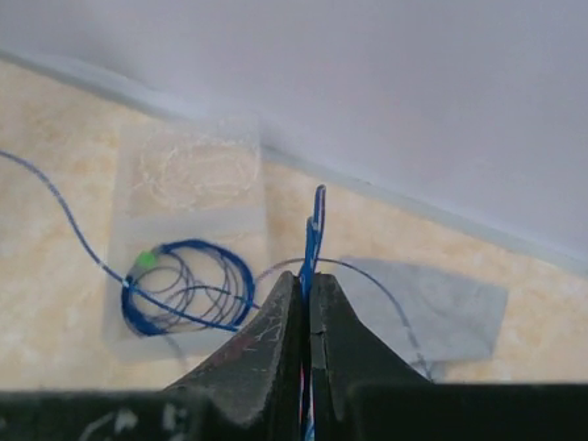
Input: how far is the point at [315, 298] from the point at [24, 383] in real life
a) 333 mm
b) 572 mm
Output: b
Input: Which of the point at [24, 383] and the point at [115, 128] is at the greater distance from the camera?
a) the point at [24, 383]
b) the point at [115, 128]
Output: b
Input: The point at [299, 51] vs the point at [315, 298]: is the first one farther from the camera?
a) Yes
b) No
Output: a
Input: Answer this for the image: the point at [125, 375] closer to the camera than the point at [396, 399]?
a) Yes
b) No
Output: b
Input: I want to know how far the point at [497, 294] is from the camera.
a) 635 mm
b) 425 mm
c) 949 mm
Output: a
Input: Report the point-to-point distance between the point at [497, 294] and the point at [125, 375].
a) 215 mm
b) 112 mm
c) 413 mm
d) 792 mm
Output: c
